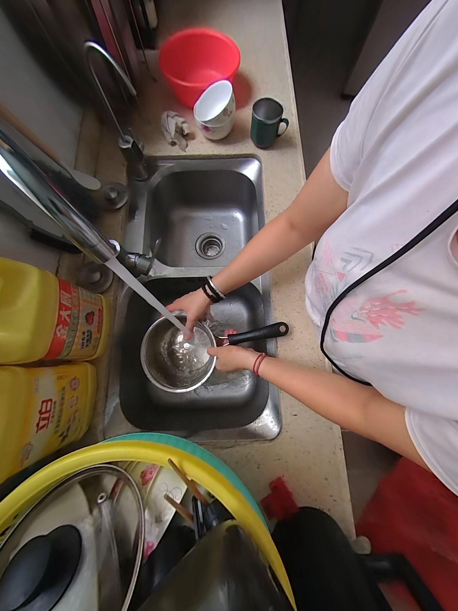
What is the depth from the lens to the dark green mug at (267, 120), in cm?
55.5
